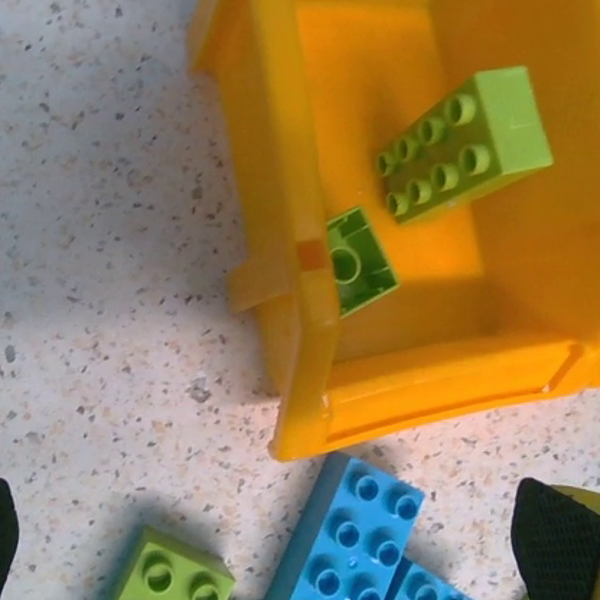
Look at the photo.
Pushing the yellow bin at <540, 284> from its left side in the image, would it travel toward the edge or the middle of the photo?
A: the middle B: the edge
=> B: the edge
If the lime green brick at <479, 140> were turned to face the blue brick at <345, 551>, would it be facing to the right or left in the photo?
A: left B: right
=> A: left
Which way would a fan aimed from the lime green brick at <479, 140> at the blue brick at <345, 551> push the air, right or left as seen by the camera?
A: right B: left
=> B: left
